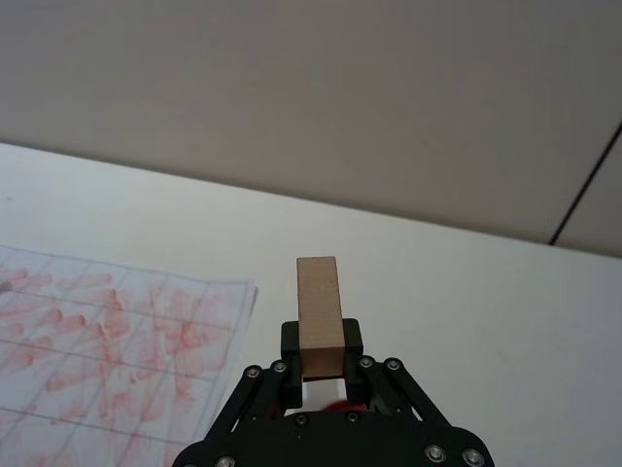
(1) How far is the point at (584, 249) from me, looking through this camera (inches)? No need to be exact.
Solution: 14 in.
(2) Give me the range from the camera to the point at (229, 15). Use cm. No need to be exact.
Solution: 30 cm.
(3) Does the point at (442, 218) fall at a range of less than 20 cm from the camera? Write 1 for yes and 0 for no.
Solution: 0
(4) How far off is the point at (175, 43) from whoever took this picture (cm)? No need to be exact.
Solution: 32 cm.
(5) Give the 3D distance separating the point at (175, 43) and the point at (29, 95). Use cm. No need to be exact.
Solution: 19 cm.
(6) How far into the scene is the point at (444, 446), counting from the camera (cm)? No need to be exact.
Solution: 10 cm.
